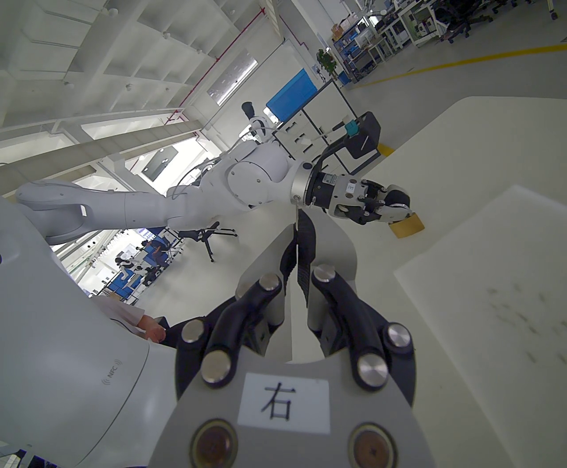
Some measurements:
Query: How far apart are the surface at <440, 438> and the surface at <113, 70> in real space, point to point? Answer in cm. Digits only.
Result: 493.9
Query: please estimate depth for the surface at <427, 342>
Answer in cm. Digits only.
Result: 22.1
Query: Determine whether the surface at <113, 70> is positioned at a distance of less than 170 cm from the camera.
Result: Nope
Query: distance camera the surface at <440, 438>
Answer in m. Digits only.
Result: 0.160
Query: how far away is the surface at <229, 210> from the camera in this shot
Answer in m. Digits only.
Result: 0.407
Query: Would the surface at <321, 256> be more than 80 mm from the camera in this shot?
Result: Yep
